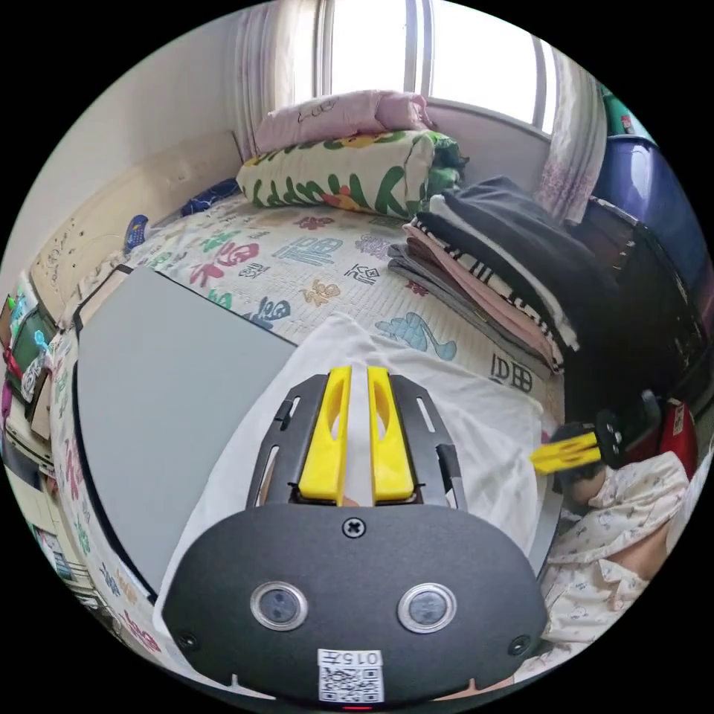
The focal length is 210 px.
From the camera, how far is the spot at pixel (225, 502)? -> 7.9 inches.
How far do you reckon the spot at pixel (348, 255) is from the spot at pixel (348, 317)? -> 9.9 inches.
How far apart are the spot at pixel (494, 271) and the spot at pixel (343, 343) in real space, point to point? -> 13.1 inches.
